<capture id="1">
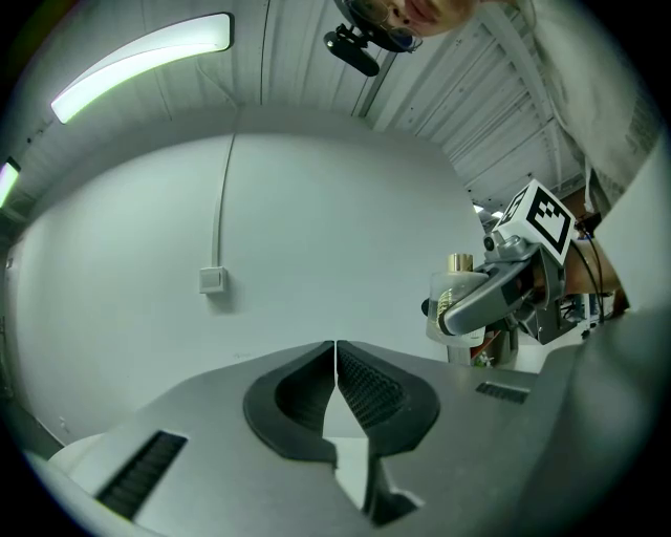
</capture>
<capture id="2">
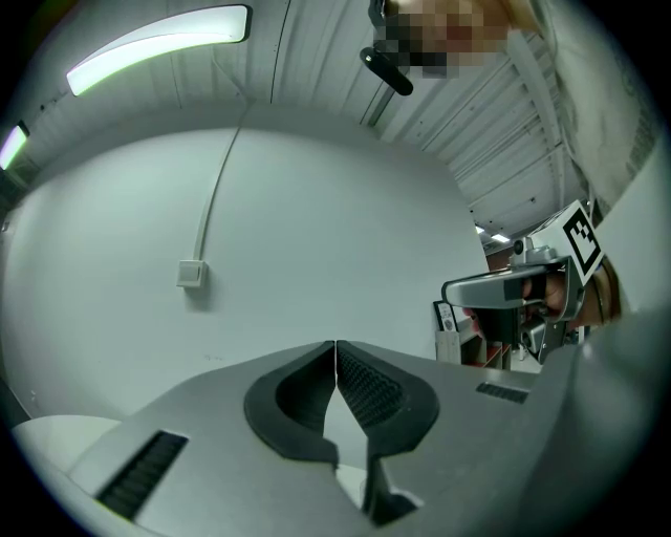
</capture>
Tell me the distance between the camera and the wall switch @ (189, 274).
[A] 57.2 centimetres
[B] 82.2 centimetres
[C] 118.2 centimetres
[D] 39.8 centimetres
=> [D] 39.8 centimetres
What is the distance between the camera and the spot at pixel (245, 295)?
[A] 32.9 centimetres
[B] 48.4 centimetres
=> [B] 48.4 centimetres
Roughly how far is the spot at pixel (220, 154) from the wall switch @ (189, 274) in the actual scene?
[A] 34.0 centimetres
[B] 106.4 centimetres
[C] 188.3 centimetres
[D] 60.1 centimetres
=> [D] 60.1 centimetres
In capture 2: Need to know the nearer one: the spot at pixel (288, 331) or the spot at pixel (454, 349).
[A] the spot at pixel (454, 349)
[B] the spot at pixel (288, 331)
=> [B] the spot at pixel (288, 331)
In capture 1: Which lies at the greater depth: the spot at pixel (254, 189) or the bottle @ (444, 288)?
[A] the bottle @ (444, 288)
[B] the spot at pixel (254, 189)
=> [B] the spot at pixel (254, 189)
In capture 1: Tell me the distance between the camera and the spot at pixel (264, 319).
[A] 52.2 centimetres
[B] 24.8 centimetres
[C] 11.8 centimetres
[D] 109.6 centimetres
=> [A] 52.2 centimetres
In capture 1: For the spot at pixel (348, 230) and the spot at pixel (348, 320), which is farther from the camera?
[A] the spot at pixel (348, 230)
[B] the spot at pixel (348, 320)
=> [A] the spot at pixel (348, 230)
